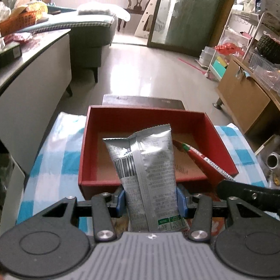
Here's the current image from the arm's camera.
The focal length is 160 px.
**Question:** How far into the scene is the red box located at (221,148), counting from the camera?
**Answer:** 309 mm.

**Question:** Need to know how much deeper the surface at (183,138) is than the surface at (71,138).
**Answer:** 53 mm.

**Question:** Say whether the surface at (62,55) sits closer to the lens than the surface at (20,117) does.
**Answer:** No.

